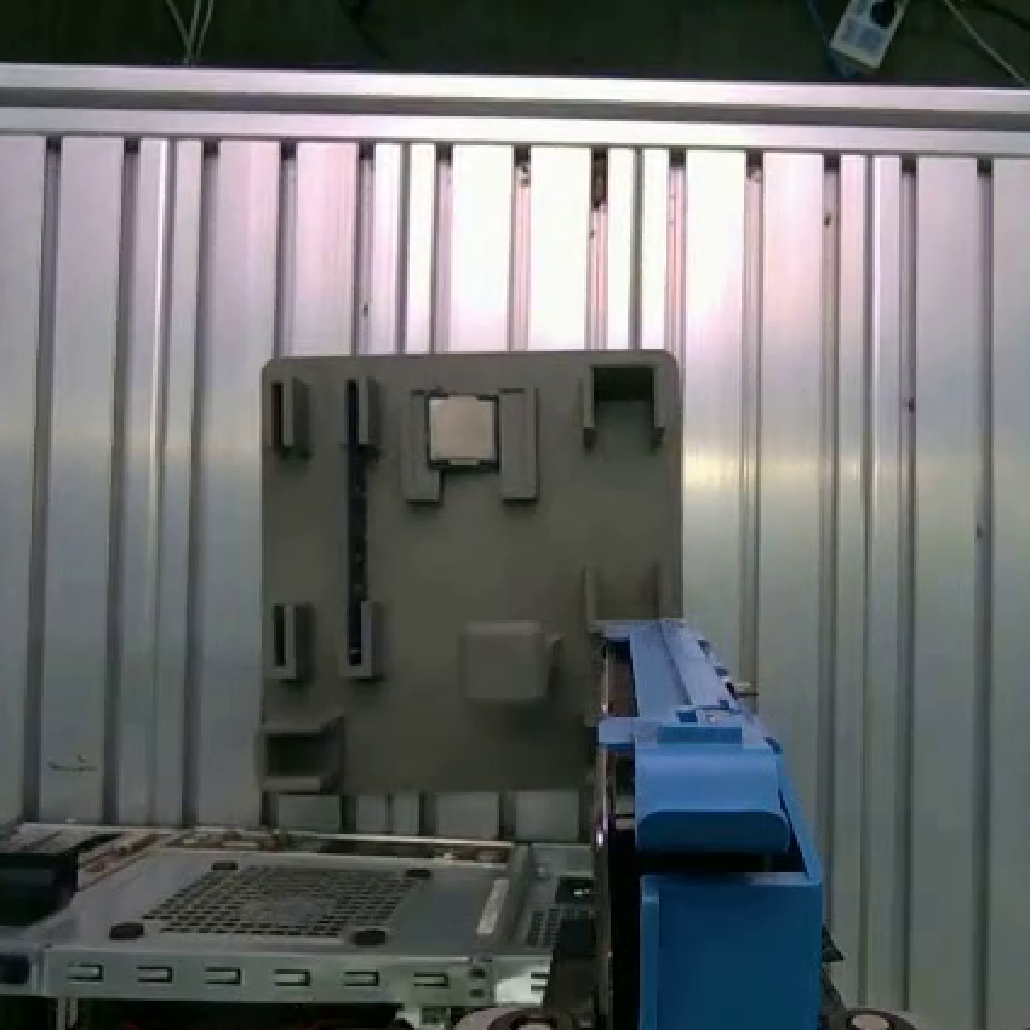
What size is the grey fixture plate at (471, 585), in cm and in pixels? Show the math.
Actual size ≈ 21.8 cm
Opposite edges: (472, 355), (472, 791)
Apparent size = 791 - 355 = 436 px
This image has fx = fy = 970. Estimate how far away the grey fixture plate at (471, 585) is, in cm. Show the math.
Depth = focal length × actual size / apparent size = 970 × 21.8 / 436 = 48.5 cm
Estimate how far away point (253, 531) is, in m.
0.485
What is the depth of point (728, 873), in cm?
11.5
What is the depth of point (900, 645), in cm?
49.1
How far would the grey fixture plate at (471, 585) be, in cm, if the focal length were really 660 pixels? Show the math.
Depth = focal length × actual size / apparent size = 660 × 21.8 / 436 = 33.0 cm
